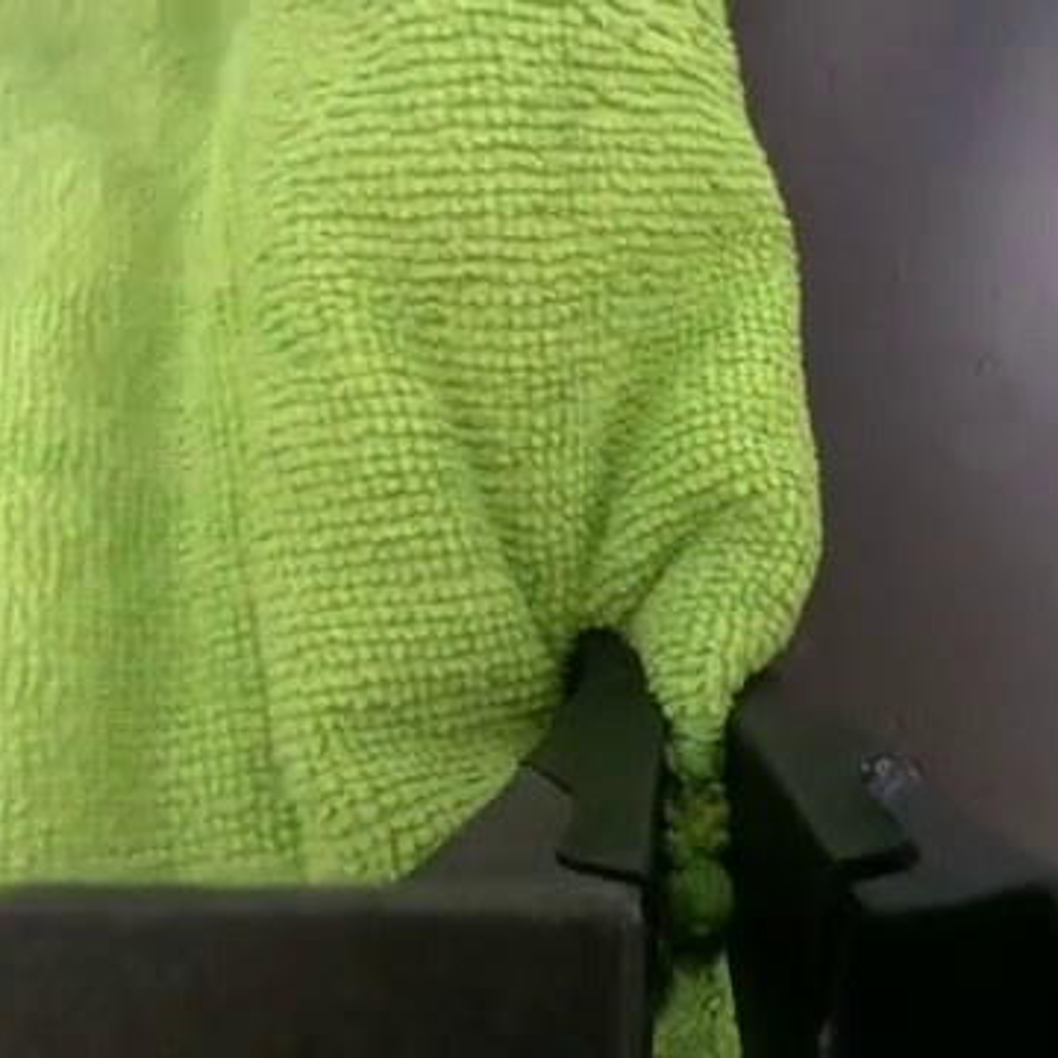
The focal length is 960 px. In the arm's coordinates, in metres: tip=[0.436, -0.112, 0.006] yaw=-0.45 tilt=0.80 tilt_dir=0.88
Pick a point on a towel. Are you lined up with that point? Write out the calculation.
Towel: at (221, 362)
Going straight down, the gripper lands at: (674, 703)
Error right in the picture ≈ -0.055 m
Error up in the picture ≈ 0.041 m
Picture right, in the arm's axes = (cos(yaw), sin(yaw)) = (cos(-0.45), sin(-0.45)) = (0.900, -0.435)
Picture up, in the arm's axes = (-sin(yaw), cos(yaw)) = (0.435, 0.900)
Move = error right * picture right + error up * picture up = -0.055 * (0.900, -0.435) + 0.041 * (0.435, 0.900) = (-0.032, 0.061) m
New position = tip + move = (0.436, -0.112) + (-0.032, 0.061) = (0.404, -0.051) m
Distance to move = sqrt((-0.032)^2 + 0.061^2) = 0.069 m
Lined up (within 0.02 m)? 0.069 >= 0.02, so no
